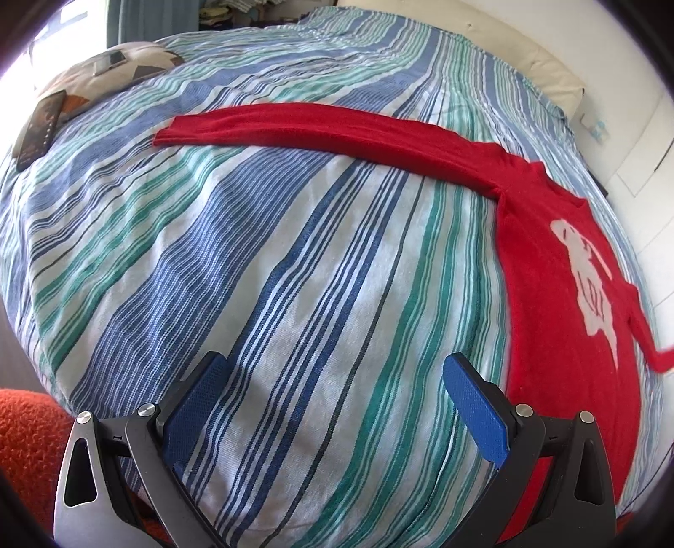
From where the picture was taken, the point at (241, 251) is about 0.13m away.
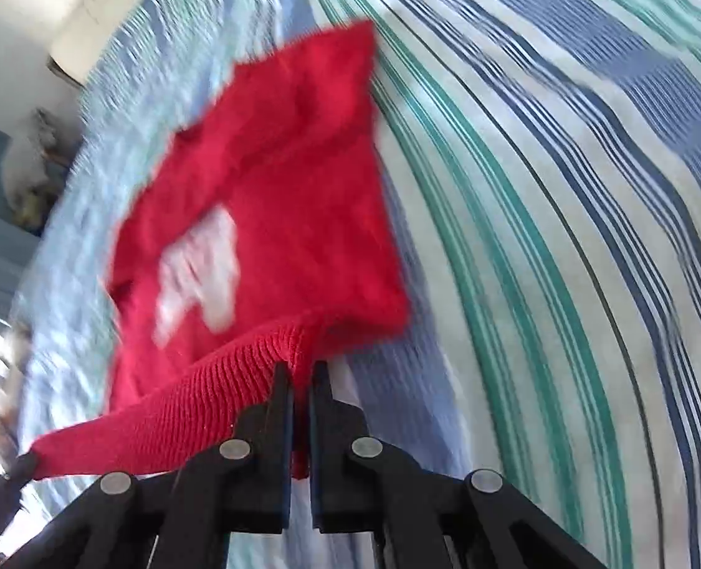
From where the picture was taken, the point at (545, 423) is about 0.13m away.
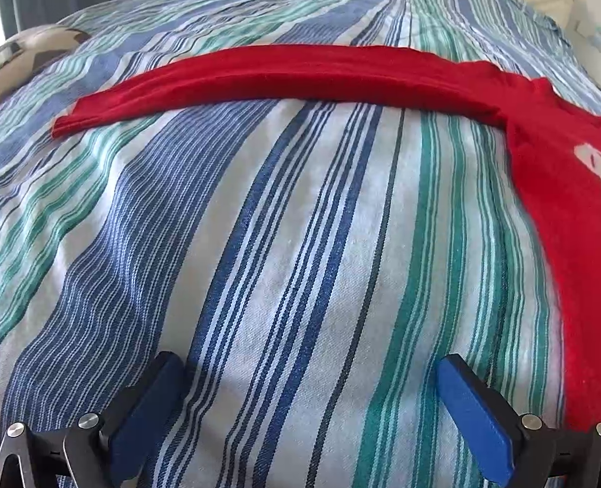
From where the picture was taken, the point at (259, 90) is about 0.17m away.
